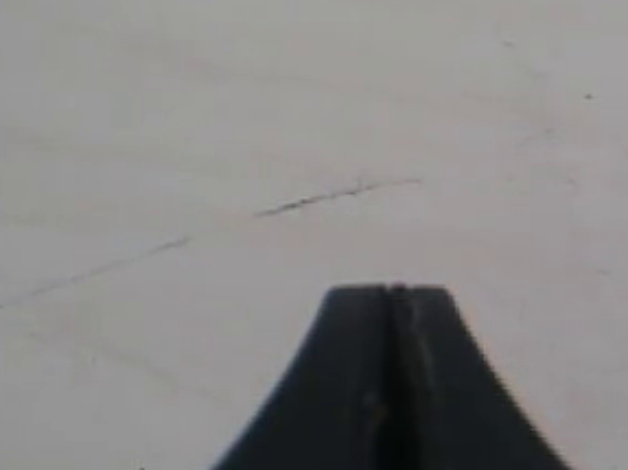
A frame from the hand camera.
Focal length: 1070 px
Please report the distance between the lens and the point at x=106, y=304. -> About 33.3 cm.
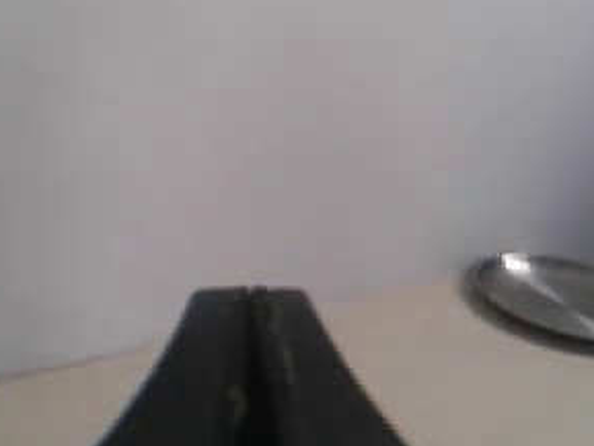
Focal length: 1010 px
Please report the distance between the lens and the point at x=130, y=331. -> About 85.0 cm.
